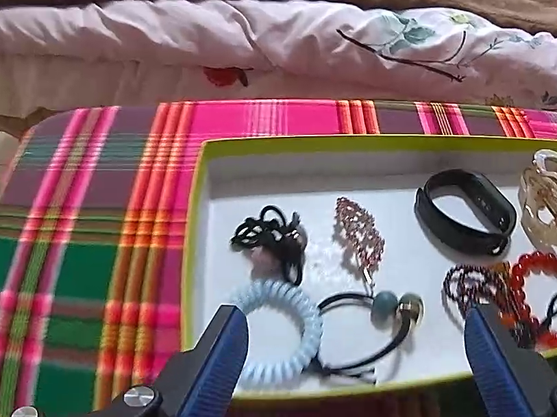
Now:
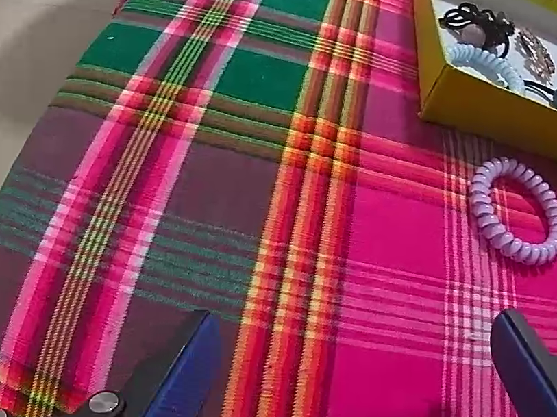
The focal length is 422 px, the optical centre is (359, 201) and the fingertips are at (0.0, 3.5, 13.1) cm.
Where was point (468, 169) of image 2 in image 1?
out of view
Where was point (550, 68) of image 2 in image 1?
[377, 249]
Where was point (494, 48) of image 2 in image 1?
[288, 272]
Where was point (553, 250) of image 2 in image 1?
out of view
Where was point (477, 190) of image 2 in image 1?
out of view
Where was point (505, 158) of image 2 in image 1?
out of view
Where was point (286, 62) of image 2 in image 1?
[79, 372]
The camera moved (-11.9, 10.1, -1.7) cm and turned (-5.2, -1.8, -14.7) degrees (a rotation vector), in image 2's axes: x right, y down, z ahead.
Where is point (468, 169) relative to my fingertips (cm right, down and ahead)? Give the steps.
In image 1: out of view, so can't triangulate
Depth ≈ 19.2 cm
Right of the camera = (x - centre x) × depth / focal length = (468 - 359) × 19.2 / 422 = 5.0 cm
Down from the camera = (y - centre y) × depth / focal length = (169 - 201) × 19.2 / 422 = -1.5 cm
From the fingertips = (right, down, depth) - fingertips = (5.0, -1.5, 19.2) - (0.0, 3.5, 13.1) = (5.0, -5.0, 6.1) cm
Between the fingers? no
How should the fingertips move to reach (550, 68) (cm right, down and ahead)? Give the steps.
In image 1: (377, 249)
Lens distortion: too large to triangulate
Depth ≈ 25.6 cm
Right of the camera ≈ 13.0 cm
Down from the camera ≈ -9.0 cm
From the fingertips = (right, down, depth) - fingertips = (13.0, -9.0, 25.6) - (0.0, 3.5, 13.1) = (13.0, -12.5, 12.5) cm
Between the fingers? no
